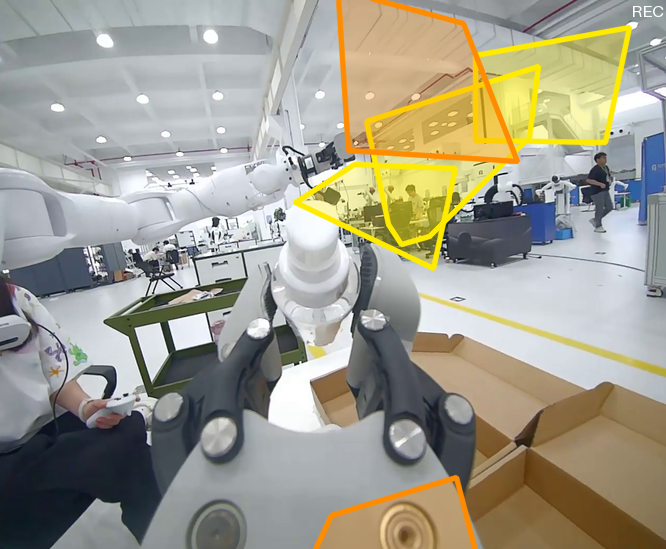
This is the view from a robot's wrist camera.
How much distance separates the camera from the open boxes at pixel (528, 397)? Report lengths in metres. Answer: 0.49m
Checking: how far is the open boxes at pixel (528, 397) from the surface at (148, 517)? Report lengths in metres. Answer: 0.93m
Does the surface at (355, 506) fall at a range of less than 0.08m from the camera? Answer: yes
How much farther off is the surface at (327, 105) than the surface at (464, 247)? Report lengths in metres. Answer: 2.34m
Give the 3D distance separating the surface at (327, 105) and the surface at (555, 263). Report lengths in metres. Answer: 5.69m
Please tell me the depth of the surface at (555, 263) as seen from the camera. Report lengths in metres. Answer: 2.87m
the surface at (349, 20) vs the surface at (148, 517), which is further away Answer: the surface at (349, 20)
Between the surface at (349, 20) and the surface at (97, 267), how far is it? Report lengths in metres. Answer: 6.64m
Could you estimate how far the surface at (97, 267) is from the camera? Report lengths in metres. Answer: 5.12m
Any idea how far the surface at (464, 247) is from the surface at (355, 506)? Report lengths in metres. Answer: 3.93m
